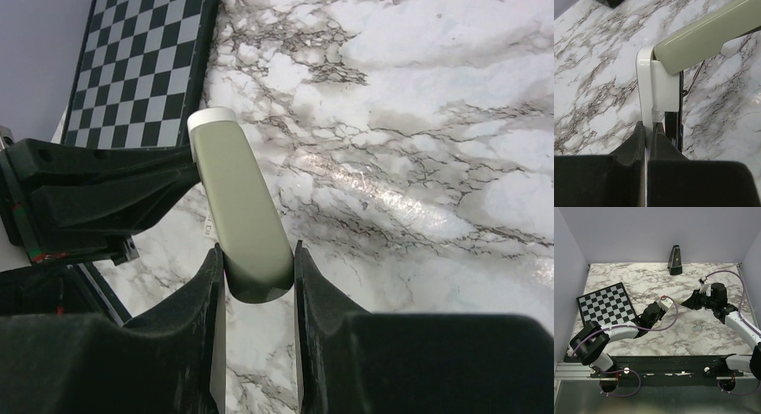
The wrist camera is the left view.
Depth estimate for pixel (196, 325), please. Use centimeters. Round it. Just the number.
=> 7
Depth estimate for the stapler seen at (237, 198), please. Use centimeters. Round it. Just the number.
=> 16
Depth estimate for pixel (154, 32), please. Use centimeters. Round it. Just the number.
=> 49
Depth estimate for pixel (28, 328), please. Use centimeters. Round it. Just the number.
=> 3
